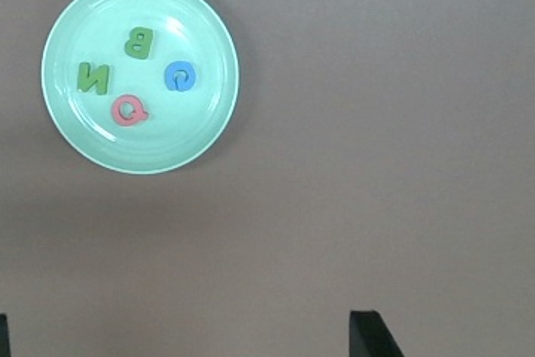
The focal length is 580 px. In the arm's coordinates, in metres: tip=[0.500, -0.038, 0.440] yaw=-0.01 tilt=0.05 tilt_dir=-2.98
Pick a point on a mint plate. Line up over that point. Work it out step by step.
Mint plate: pixel (185, 137)
Going straight down, the gripper lands at: (223, 119)
Gap right in the image ≈ -0.041 m
Gap up in the image ≈ -0.020 m
Image right, in the arm's axes = (cos(yaw), sin(yaw)) = (cos(-0.01), sin(-0.01)) = (1.000, -0.010)
Image up, in the arm's axes = (-sin(yaw), cos(yaw)) = (0.010, 1.000)
Move = gap right × image right + gap up × image up = -0.041 × (1.000, -0.010) + (-0.020) × (0.010, 1.000) = (-0.041, -0.020) m
Goal = tip + move = (0.500, -0.038) + (-0.041, -0.020) = (0.459, -0.058) m
Length of the move = √((-0.041)² + (-0.020)²) = 0.046 m
Already lined up (within 0.02 m)? 0.046 ≥ 0.02, so no
